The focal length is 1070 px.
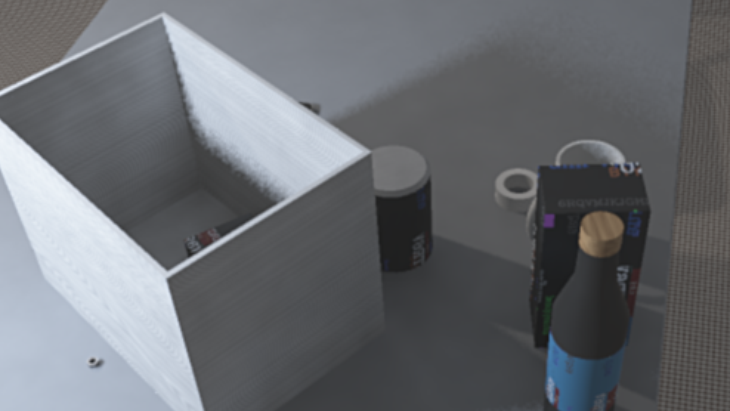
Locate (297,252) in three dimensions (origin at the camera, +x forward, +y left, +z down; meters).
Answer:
(0.861, 0.054, 0.038)

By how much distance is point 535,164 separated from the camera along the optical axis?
1176 mm

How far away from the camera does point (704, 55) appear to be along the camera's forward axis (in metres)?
2.72

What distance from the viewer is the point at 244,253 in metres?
0.82

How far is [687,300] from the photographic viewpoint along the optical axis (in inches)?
83.08

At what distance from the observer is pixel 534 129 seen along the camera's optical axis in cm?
122.2

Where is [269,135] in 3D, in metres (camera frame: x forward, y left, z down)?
(0.982, 0.087, -0.064)

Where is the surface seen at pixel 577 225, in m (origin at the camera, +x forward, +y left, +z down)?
(0.876, -0.175, 0.016)

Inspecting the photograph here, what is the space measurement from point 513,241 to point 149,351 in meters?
0.39

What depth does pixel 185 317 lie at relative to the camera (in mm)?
807

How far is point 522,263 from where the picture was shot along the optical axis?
1065 mm

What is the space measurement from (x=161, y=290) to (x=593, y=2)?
2.721 feet

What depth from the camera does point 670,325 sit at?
6.774 feet

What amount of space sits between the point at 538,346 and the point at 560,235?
0.14 meters

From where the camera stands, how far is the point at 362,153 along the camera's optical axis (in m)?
0.86
